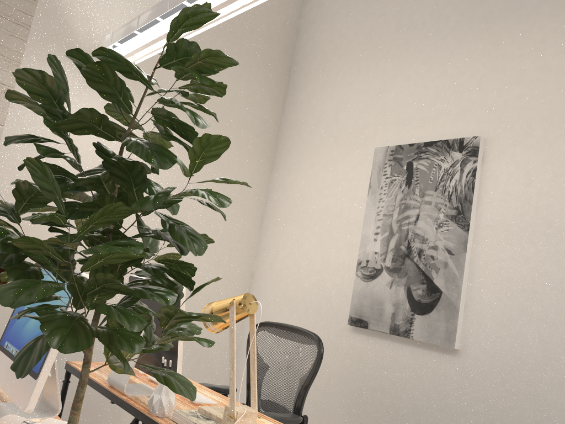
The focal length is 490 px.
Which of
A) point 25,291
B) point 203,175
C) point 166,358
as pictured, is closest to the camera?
point 25,291

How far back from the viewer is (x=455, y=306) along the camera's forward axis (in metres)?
2.63

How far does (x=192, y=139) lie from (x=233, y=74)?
308 centimetres

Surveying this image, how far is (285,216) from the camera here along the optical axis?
385cm

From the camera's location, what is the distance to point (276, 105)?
4.13 metres

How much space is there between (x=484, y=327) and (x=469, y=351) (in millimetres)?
149

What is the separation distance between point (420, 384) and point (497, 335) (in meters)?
0.52

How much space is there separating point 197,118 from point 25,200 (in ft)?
1.06

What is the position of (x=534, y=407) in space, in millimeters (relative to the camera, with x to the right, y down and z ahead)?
(1179, 880, 2289)

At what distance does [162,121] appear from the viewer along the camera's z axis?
1.03 metres

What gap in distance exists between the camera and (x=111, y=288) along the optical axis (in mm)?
773

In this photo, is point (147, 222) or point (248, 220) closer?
point (147, 222)

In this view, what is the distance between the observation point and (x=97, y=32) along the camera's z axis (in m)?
3.10

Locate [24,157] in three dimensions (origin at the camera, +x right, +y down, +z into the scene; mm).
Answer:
(-1487, -357, 2821)

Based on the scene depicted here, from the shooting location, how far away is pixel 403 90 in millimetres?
3282

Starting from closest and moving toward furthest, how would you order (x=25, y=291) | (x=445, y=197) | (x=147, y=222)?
(x=25, y=291) < (x=445, y=197) < (x=147, y=222)

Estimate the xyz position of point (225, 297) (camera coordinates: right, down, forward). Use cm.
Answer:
(-44, 60, 380)

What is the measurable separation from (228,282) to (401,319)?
148 centimetres

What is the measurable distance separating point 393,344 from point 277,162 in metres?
1.83

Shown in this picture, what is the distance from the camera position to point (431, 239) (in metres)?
2.83

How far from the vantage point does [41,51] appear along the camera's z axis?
2.88 m

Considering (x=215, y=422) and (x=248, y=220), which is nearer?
(x=215, y=422)

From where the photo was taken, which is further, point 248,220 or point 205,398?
point 248,220
